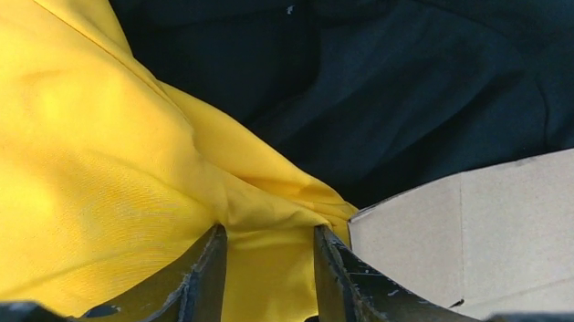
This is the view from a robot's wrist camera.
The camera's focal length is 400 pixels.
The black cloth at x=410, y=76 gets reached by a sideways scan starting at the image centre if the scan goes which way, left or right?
right

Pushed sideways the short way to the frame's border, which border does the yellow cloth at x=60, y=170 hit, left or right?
left

